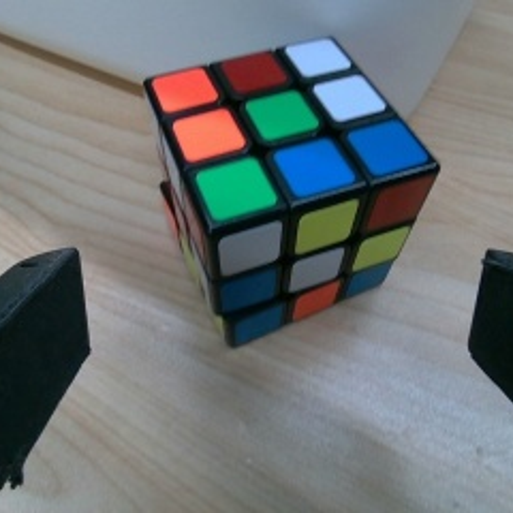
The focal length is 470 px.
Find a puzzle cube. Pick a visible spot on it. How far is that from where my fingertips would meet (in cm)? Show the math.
Where the fingertips would meet: pixel (277, 283), depth ≈ 11.2 cm
Puzzle cube: pixel (300, 165), depth ≈ 10.4 cm
Forward = object depth - fingertip depth = 10.4 - 11.2 = -0.8 cm
Right of the fingertips ≈ 0.5 cm
Down from the fingertips ≈ -2.7 cm
Total distance = √(forward² + right² + down²) = √((-0.8)² + 0.5² + (-2.7)²) = 2.9 cm
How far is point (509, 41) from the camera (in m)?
0.228
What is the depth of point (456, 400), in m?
0.131
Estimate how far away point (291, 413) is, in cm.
13.0
